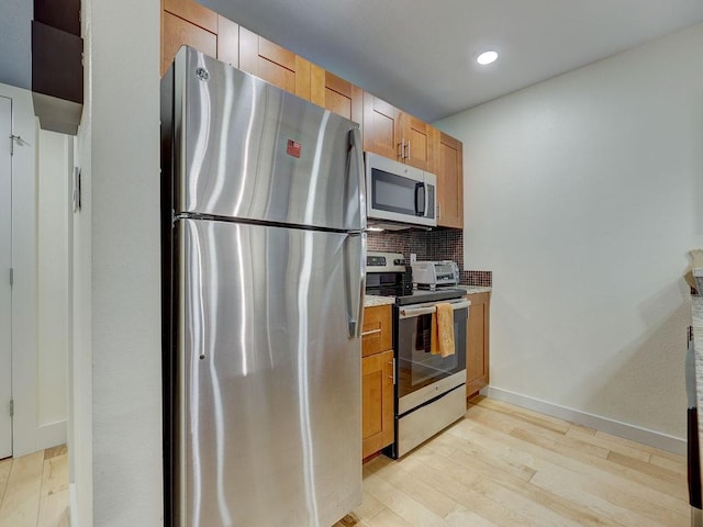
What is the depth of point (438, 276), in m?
2.58
